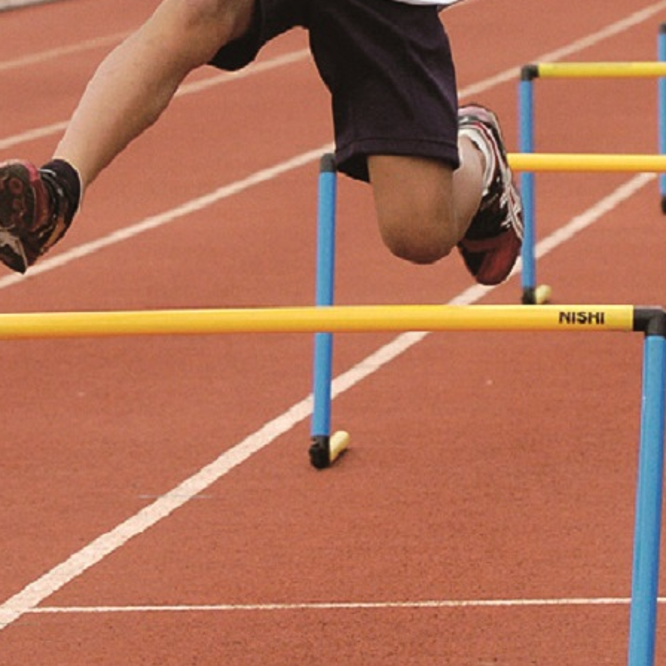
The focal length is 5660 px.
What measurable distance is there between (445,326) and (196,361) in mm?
9207

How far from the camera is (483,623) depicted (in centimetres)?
1216

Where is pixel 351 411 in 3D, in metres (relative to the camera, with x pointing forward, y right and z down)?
(17.22, 0.06, 0.24)

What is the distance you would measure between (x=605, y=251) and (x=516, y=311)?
13877mm

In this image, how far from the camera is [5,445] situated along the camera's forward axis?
16.4m

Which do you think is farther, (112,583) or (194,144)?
(194,144)

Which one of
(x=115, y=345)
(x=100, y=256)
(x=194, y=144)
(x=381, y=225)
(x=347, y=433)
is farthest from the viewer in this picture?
(x=194, y=144)

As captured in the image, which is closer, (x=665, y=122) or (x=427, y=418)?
(x=427, y=418)

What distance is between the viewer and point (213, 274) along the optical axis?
2279 centimetres

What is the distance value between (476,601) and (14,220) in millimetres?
3252

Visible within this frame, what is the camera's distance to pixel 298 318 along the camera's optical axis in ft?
31.6

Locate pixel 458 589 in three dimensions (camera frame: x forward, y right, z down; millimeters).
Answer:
(12754, 283, 578)

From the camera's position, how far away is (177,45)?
1029 centimetres

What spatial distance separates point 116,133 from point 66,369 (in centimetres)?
881

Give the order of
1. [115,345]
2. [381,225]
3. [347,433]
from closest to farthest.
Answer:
1. [381,225]
2. [347,433]
3. [115,345]

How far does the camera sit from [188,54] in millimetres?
10326

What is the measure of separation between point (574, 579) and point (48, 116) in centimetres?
2280

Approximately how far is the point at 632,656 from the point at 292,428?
659 centimetres

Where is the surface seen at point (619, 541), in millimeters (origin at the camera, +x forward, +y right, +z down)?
(13624, 689, 503)

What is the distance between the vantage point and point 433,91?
11.5 m

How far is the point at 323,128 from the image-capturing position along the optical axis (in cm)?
3365

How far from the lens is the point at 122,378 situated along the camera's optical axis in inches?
729

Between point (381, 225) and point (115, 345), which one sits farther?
point (115, 345)
